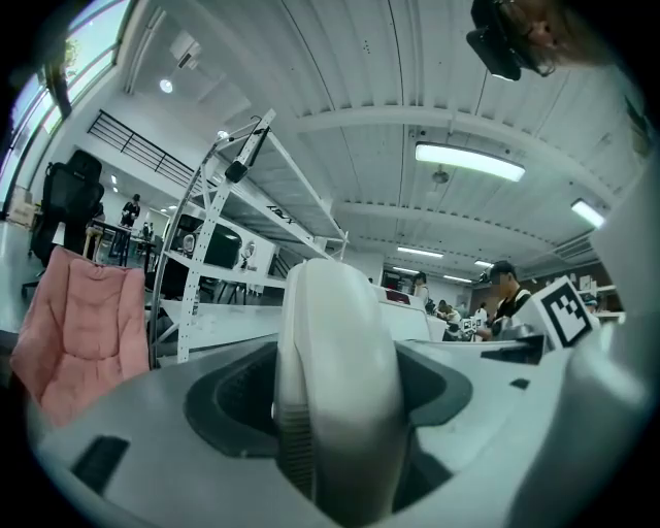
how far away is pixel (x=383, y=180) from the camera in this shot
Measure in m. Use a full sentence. The distance from the camera to pixel (x=383, y=180) is 2.243 m.
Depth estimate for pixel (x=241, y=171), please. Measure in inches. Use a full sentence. Seen from the camera, pixel (x=241, y=171) lies at a depth of 23.6 in.
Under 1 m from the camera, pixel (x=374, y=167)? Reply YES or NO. NO
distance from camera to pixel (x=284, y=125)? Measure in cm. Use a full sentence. Seen from the camera, pixel (x=284, y=125) lies at a depth of 134.2 cm.
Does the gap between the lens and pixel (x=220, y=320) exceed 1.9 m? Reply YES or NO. NO
